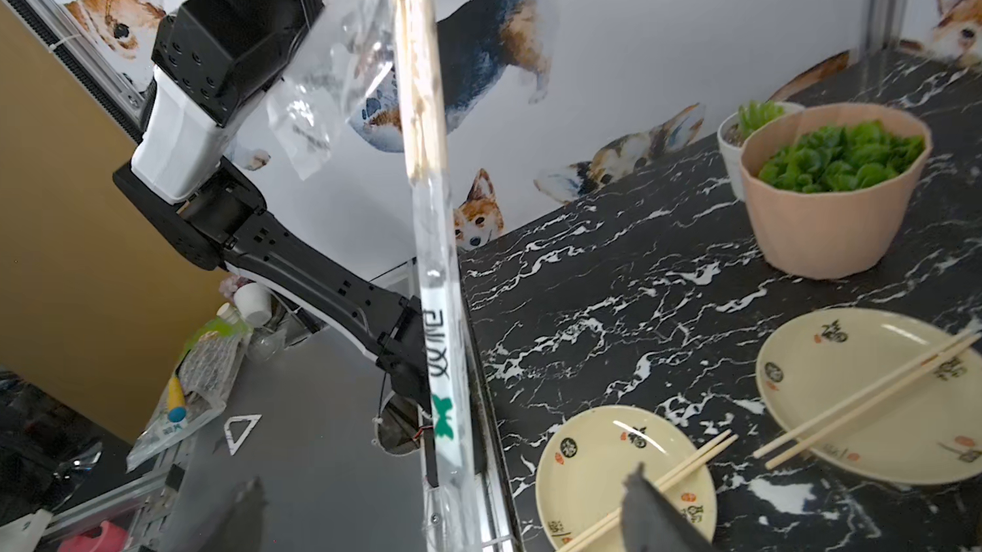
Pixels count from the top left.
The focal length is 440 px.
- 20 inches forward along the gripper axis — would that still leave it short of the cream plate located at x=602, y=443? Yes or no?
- no
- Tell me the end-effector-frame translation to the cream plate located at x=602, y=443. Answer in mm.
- right 158 millimeters, down 269 millimeters, forward 252 millimeters
